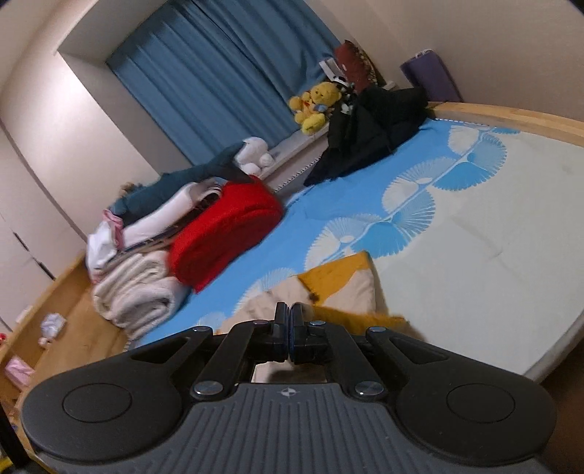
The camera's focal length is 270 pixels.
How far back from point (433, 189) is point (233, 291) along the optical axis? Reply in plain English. 38.2cm farther.
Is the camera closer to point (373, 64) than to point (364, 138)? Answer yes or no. No
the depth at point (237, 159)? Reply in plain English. 159.1cm from the camera.
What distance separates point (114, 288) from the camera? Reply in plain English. The depth is 131.1cm.
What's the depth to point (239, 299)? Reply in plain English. Estimated at 95.7cm.
